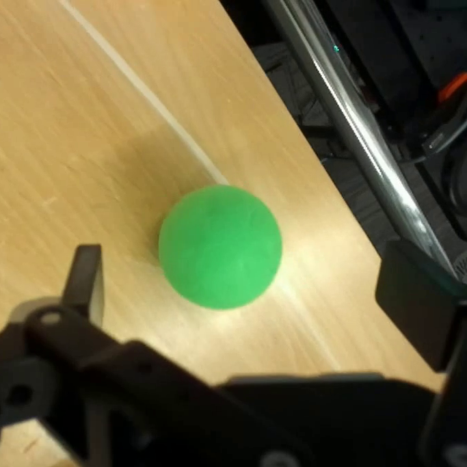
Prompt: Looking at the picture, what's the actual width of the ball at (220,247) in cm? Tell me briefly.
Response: Approximately 5.9cm.

